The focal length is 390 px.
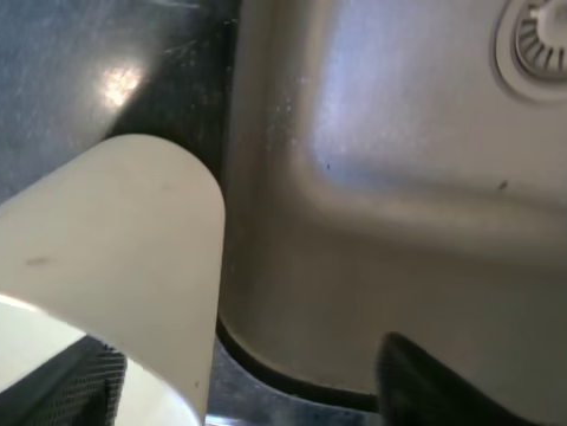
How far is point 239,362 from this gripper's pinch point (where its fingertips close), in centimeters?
12.3

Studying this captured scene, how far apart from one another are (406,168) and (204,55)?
0.08 m

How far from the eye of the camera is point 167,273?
3.32 inches

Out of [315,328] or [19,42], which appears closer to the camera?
[19,42]

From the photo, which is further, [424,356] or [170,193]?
[170,193]

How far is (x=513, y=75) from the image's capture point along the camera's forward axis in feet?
0.39

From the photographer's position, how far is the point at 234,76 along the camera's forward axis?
0.12 m

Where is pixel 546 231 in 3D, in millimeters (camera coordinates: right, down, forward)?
(97, 7, 150)

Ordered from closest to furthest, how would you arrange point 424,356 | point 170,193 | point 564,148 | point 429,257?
1. point 424,356
2. point 170,193
3. point 564,148
4. point 429,257

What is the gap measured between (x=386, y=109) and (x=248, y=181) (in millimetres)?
53

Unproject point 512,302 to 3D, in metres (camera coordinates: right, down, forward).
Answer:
(0.099, 0.039, 0.174)

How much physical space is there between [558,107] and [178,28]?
0.12 meters

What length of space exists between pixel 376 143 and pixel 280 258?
62 mm

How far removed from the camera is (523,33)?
111 mm

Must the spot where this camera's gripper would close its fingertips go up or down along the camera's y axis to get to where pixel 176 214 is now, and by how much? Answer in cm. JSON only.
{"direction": "up", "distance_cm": 3.5}

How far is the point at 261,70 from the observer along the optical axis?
118 mm

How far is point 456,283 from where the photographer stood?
169mm

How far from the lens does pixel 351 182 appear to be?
14.1 cm

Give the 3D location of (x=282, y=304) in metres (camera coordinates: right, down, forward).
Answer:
(-0.001, 0.043, 0.181)

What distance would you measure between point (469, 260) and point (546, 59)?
7.8 centimetres

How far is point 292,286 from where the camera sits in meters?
0.17

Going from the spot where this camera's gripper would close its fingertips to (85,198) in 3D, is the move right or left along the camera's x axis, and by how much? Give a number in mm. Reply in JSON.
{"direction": "left", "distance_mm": 40}

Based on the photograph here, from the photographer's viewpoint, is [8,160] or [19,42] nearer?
[19,42]

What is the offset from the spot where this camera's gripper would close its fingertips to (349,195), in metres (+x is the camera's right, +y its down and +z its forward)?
(0.031, -0.042, 0.047)

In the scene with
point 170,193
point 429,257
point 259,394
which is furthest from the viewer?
point 259,394

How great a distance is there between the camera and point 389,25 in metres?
0.11
